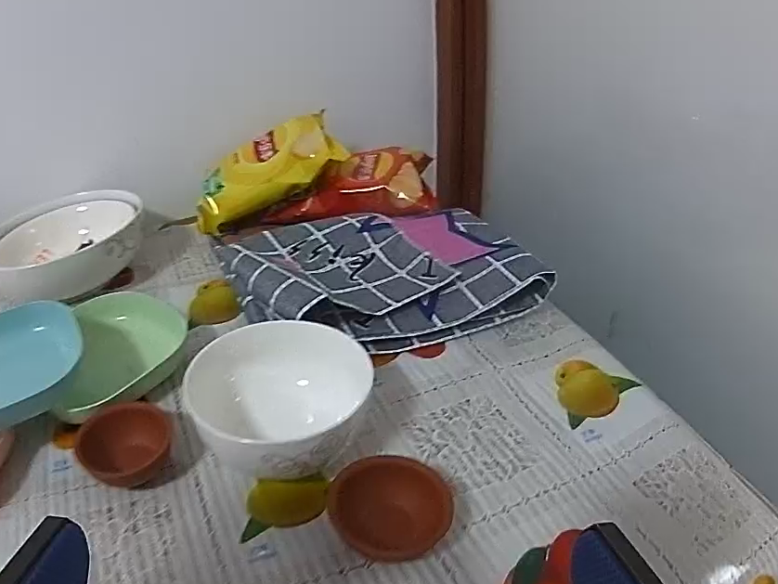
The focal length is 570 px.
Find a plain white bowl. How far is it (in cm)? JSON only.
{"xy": [274, 396], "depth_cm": 41.8}
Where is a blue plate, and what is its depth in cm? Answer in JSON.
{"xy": [1, 371], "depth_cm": 42.1}
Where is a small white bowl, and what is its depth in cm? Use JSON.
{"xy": [98, 221], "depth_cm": 64.4}
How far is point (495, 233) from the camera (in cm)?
55.4
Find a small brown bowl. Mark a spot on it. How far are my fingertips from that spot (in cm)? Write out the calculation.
Where the fingertips would meet: at (334, 520), depth ≈ 12.9 cm
Small brown bowl: at (388, 506), depth ≈ 34.3 cm
Forward = object depth - fingertip depth = 34.3 - 12.9 = 21.4 cm
Right of the fingertips ≈ 3.5 cm
Down from the fingertips ≈ 5.2 cm
Straight-line distance = √(forward² + right² + down²) = √(21.4² + 3.5² + 5.2²) = 22.3 cm
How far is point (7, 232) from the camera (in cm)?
60.0
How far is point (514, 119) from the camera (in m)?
0.677
